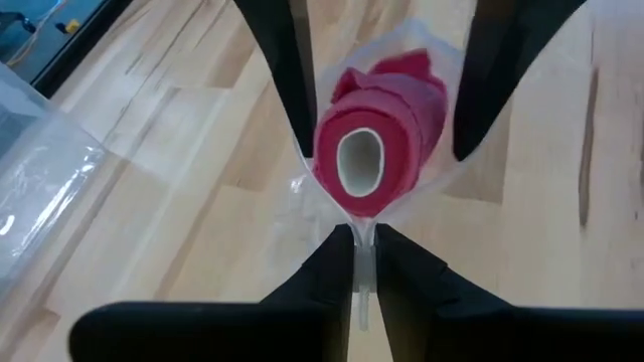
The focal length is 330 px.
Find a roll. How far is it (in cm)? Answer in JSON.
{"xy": [380, 125], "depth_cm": 10.1}
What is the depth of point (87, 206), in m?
0.319
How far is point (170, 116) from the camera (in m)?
0.355
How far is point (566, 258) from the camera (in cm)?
19.9
